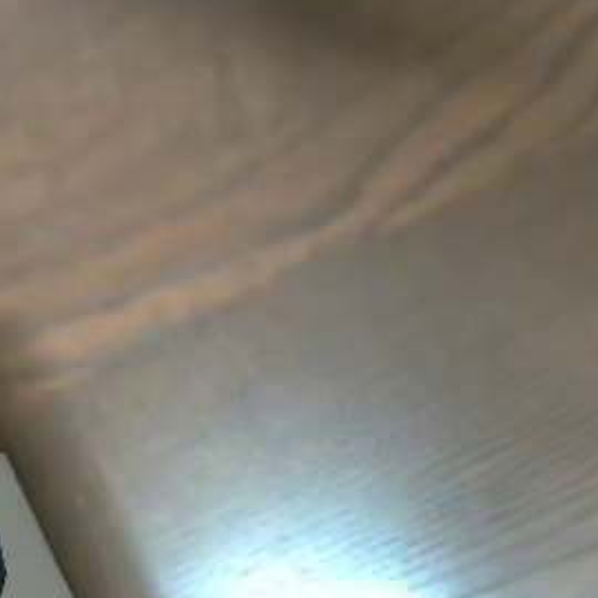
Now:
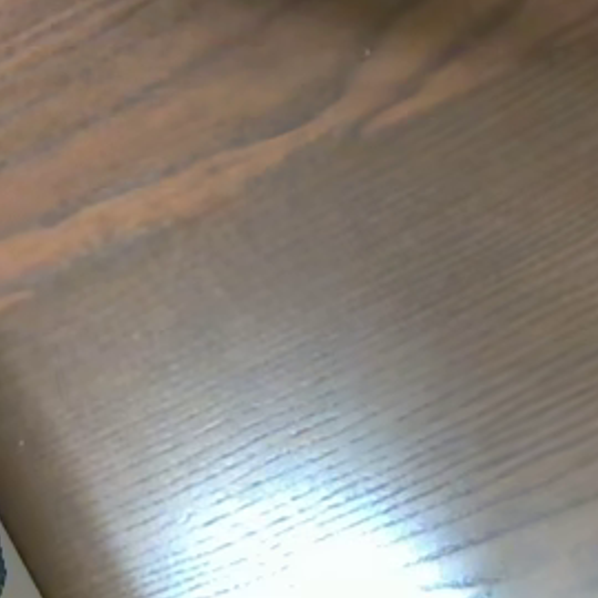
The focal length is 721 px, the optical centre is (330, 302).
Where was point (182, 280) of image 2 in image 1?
[222, 357]
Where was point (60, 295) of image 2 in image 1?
[118, 371]
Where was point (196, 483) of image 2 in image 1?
[232, 537]
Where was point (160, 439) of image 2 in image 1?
[201, 497]
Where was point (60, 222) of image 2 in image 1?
[119, 309]
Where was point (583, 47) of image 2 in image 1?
[562, 157]
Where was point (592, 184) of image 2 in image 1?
[574, 272]
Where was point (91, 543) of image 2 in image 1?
[140, 591]
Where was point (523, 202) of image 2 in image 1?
[515, 288]
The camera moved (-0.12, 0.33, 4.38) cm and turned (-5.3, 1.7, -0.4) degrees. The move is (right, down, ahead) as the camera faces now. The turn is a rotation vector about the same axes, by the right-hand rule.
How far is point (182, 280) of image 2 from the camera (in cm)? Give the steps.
Same point in image 1: (222, 357)
Lens distortion: small
Corrected for the turn = (222, 357) rotated by (5.3, -1.7, 0.4) degrees = (200, 289)
Parallax in x = 200 - 182 = 18 px
Pixels from centre = 200 - 330 = -130 px
Depth = (focal length · move right - pixels from centre · move ahead) / parallax = (721 · (-0.12) - (-130) · 4.38) / 18 = (-86.52 - (-569.4)) / 18 = 482.88 / 18 = 26.8 cm
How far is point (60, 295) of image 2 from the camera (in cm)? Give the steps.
Same point in image 1: (118, 371)
Lens distortion: small
Corrected for the turn = (118, 371) rotated by (5.3, -1.7, 0.4) degrees = (95, 303)
Parallax in x = 95 - 60 = 35 px
Pixels from centre = 95 - 330 = -235 px
Depth = (focal length · move right - pixels from centre · move ahead) / parallax = (721 · (-0.12) - (-235) · 4.38) / 35 = (-86.52 - (-1029.3)) / 35 = 942.78 / 35 = 26.9 cm
